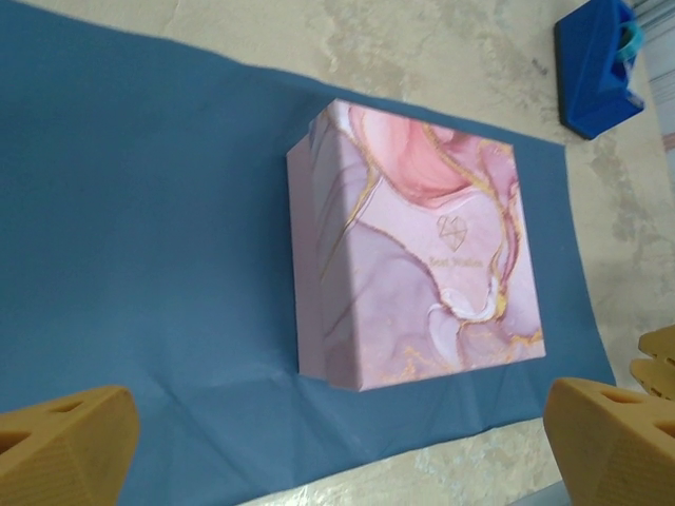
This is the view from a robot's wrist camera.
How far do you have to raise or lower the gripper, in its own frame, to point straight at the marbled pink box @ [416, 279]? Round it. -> 4 cm down
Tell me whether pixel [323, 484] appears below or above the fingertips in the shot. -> below
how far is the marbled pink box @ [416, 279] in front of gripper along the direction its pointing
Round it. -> 12 cm
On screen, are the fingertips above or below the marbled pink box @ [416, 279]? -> below
